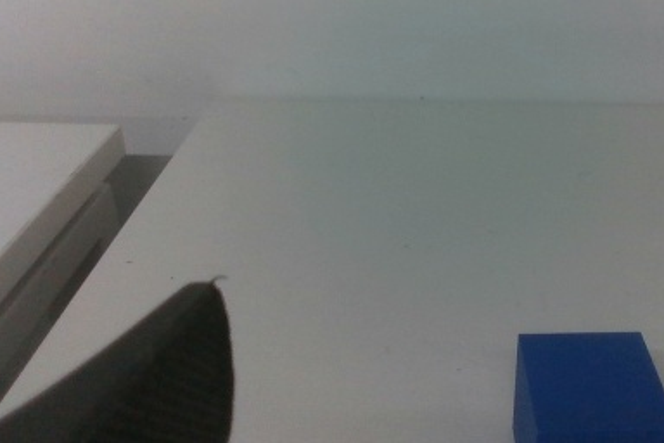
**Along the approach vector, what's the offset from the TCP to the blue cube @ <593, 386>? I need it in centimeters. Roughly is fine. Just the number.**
14

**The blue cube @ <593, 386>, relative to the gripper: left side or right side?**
right

